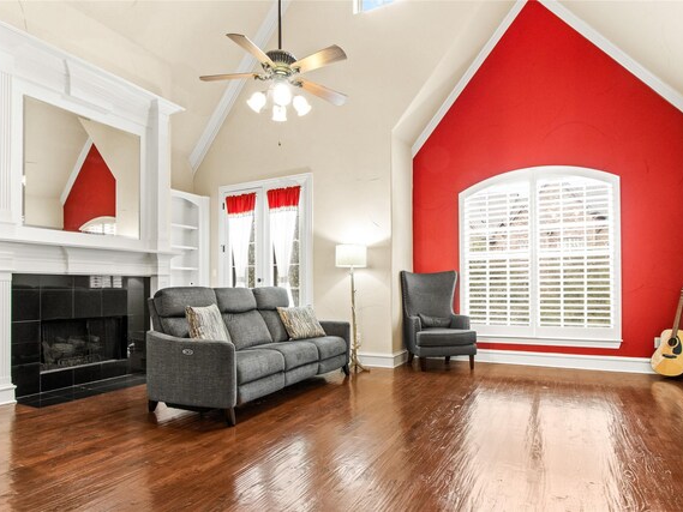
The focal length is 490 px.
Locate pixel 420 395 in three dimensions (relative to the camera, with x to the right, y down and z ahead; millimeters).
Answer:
(728, 1280, 4502)

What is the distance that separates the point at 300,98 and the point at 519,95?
11.1ft

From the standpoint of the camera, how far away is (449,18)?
5.55 meters

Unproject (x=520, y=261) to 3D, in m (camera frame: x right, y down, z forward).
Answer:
(2.21, 0.07, 6.07)

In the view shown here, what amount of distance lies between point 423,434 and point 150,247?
12.8 ft

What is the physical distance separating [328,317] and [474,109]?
3283 millimetres

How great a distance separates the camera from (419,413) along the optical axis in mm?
3897

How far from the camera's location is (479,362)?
613cm

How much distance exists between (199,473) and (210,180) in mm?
5432

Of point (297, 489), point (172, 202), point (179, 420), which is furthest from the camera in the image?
point (172, 202)

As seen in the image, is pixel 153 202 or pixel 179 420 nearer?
pixel 179 420

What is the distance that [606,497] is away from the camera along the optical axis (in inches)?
94.0

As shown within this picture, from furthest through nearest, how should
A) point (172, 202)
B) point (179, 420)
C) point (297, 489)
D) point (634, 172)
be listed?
point (172, 202)
point (634, 172)
point (179, 420)
point (297, 489)

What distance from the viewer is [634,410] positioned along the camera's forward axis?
13.0 feet

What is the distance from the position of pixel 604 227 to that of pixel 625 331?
3.96ft

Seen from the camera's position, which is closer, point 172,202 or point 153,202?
point 153,202

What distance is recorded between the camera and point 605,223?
18.7 feet

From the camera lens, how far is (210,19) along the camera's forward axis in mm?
6170

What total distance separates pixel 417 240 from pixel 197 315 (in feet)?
11.4

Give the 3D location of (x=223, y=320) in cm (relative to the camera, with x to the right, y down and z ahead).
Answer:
(-110, 61, 456)

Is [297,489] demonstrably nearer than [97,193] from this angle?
Yes

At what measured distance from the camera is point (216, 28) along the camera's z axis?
6.30m

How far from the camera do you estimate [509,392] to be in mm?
4576
